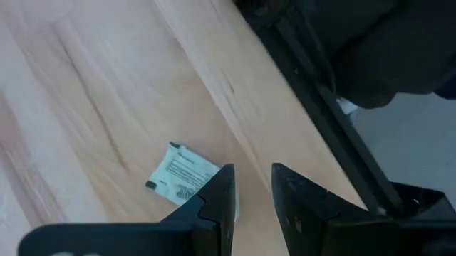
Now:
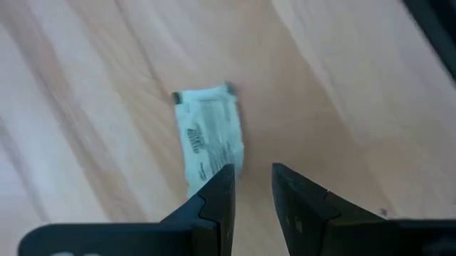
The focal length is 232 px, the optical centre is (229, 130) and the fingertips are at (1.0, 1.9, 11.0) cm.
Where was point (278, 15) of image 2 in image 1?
[212, 99]
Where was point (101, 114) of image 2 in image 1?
[58, 176]
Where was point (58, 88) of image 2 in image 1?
[16, 153]
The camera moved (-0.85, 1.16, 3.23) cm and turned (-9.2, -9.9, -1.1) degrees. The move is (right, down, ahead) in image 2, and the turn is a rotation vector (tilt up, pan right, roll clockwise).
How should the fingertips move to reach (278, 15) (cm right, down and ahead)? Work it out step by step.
Match in image 1: (212, 99)
Lens distortion: small
With the camera's turn undone = (212, 99) rotated by (9.2, 9.9, 1.1) degrees = (253, 60)
Disparity in y = 60 - 15 = 45 px
Pixels from centre = 60 - 130 = -70 px
Depth = (focal length * move down - pixels from centre * move ahead) / disparity = (232 * 1.16 - (-70) * 3.23) / 45 = (269.12 - (-226.1)) / 45 = 495.22 / 45 = 11.0 cm
Right of the camera = (x - centre x) * depth / focal length = (278 - 229) * 11.0 / 232 = 2.3 cm
Down from the camera = (y - centre y) * depth / focal length = (15 - 130) * 11.0 / 232 = -5.5 cm
Offset = (right, down, depth) - fingertips = (2.3, -5.5, 11.0) - (1.0, 1.9, 11.0) = (1.3, -7.4, 0.0) cm
If I closed now, would that point be between the fingertips? no
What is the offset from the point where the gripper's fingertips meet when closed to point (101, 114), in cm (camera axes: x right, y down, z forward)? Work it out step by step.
Match in image 1: (58, 176)
Lens distortion: small
With the camera's turn undone = (58, 176) rotated by (9.2, 9.9, 1.1) degrees = (115, 133)
Disparity in y = 133 - 114 = 19 px
Pixels from centre = 133 - 130 = 3 px
Depth = (focal length * move down - pixels from centre * move ahead) / disparity = (232 * 1.16 - 3 * 3.23) / 19 = (269.12 - 9.69) / 19 = 259.43 / 19 = 13.7 cm
Right of the camera = (x - centre x) * depth / focal length = (101 - 229) * 13.7 / 232 = -7.6 cm
Down from the camera = (y - centre y) * depth / focal length = (114 - 130) * 13.7 / 232 = -0.9 cm
Offset = (right, down, depth) - fingertips = (-7.6, -0.9, 13.7) - (1.0, 1.9, 11.0) = (-8.6, -2.8, 2.7) cm
If I closed now, would that point be between the fingertips? no
